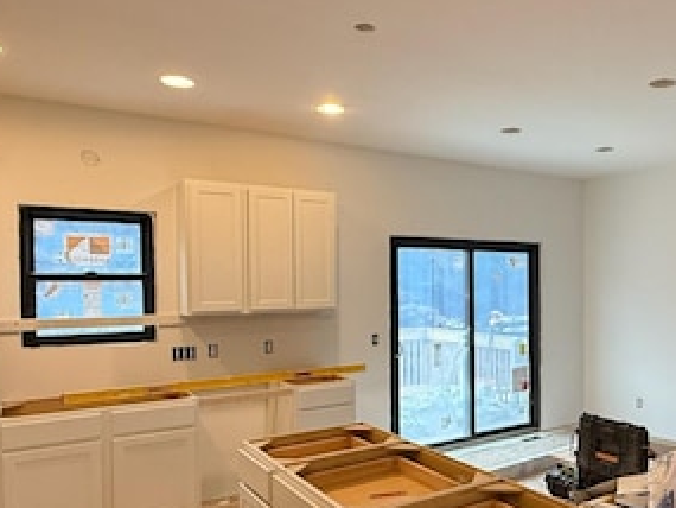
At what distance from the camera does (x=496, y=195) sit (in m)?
6.23

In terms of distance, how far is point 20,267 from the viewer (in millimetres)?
4625

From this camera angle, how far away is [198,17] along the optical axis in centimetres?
314

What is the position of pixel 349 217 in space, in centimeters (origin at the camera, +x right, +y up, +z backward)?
(18, 31, -558)

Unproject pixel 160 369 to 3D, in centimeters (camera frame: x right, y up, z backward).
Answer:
(-120, -87, -487)

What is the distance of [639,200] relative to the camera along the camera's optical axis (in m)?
5.98

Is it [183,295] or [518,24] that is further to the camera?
[183,295]

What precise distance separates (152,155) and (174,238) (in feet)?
2.03

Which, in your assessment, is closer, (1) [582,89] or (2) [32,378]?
(1) [582,89]

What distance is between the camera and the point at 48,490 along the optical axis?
3.93 meters

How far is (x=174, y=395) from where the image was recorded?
4557 millimetres

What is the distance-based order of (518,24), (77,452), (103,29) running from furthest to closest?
(77,452)
(103,29)
(518,24)

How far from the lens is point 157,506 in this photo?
414 cm

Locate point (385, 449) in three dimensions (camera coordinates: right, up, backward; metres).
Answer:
(0.24, -0.88, -2.69)

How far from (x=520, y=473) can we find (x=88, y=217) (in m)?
3.86

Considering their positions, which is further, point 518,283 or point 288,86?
point 518,283

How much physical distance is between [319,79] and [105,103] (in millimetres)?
1640

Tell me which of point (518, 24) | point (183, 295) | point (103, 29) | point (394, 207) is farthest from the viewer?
point (394, 207)

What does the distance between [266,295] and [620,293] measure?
12.6ft

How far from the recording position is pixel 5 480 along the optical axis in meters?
3.85

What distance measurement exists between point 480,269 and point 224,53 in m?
3.58

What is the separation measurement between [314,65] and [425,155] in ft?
7.90

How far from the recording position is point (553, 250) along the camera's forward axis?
6497 millimetres
